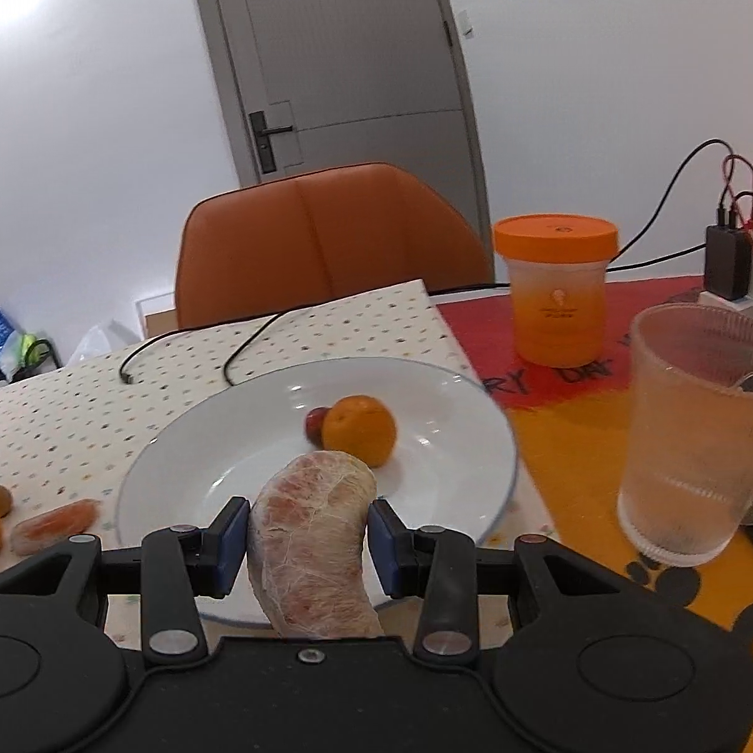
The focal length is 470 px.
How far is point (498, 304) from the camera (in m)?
0.460
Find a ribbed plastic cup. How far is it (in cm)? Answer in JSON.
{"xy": [705, 434], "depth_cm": 12.4}
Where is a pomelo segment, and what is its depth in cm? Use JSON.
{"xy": [312, 540], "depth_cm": 11.0}
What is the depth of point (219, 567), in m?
0.093
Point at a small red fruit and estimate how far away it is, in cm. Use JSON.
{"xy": [315, 423], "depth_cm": 28.2}
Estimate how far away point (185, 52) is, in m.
1.313
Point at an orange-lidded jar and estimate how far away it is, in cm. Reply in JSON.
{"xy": [556, 290], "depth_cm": 29.8}
